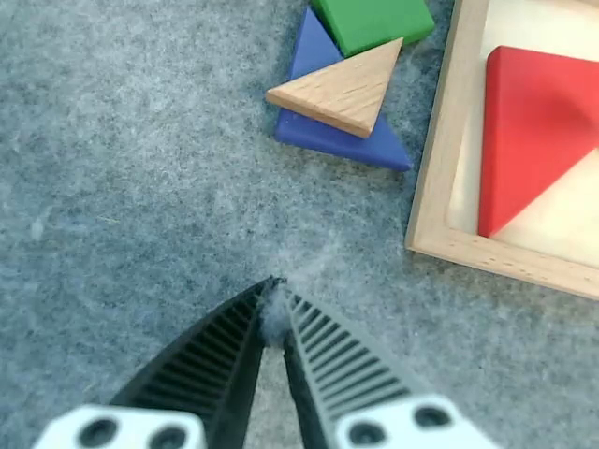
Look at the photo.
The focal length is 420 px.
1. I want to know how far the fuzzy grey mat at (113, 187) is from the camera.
Close to 13.9 centimeters.
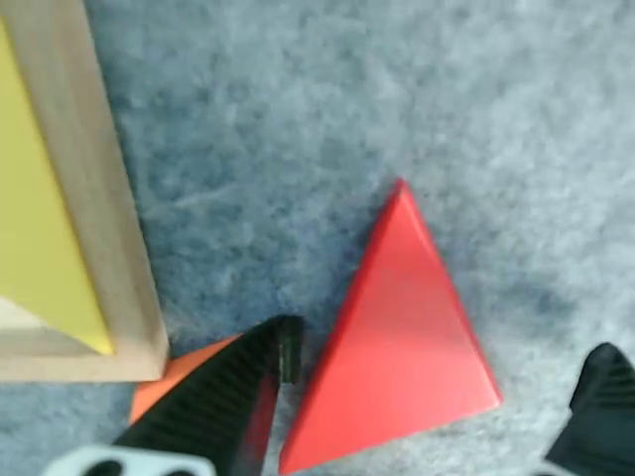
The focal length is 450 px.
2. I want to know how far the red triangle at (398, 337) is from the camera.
Close to 10.6 centimeters.
